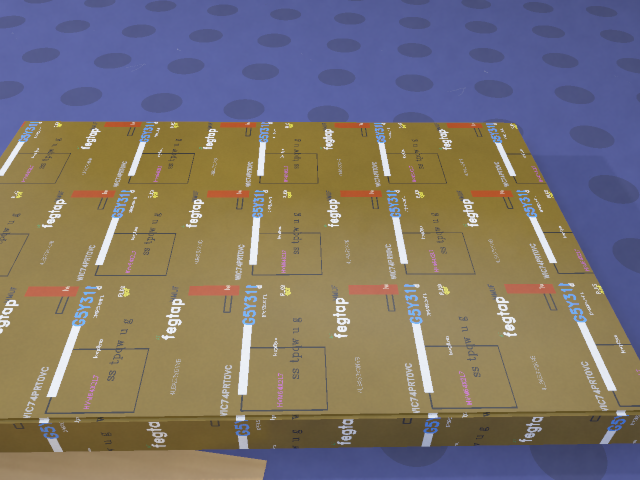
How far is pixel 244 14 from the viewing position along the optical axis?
44.2cm

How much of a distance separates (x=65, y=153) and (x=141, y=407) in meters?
0.145

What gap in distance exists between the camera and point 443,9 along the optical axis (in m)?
0.457

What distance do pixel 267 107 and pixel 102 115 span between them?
3.57 inches

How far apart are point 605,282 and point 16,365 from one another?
0.215 m

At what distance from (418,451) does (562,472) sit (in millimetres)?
43

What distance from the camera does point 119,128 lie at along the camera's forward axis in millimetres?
286

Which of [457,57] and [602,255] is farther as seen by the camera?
[457,57]

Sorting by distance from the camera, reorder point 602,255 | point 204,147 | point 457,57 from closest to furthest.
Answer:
1. point 602,255
2. point 204,147
3. point 457,57

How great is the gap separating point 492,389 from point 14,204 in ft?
0.639

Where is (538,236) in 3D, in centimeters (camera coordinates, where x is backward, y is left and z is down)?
(-23.2, -8.5, -0.1)

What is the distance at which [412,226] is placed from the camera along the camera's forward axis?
9.27 inches

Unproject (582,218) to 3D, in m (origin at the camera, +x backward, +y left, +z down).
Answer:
(-0.269, -0.118, -0.010)

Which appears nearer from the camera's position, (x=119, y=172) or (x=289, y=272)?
(x=289, y=272)

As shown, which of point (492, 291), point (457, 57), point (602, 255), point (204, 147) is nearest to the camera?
point (492, 291)

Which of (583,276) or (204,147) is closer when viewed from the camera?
(583,276)

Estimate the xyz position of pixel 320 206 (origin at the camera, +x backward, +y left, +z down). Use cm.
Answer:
(-24.4, 0.0, -1.4)

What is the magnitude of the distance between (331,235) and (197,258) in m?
0.051

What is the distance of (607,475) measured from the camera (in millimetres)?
178

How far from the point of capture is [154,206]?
0.793 ft

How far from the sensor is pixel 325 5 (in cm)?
45.8

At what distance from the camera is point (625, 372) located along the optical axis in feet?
0.606

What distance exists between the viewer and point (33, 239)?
0.225 meters
